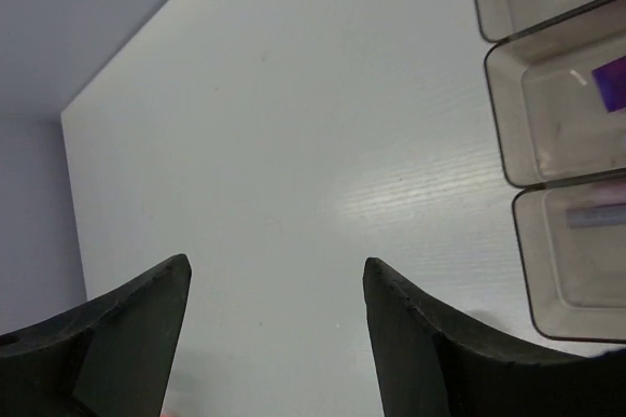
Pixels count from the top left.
tool tip to the purple-capped highlighter near (x=598, y=217) along axis:
2.9 in.
lateral gap to the purple-capped highlighter near (x=598, y=217):
7.2 in to the right.
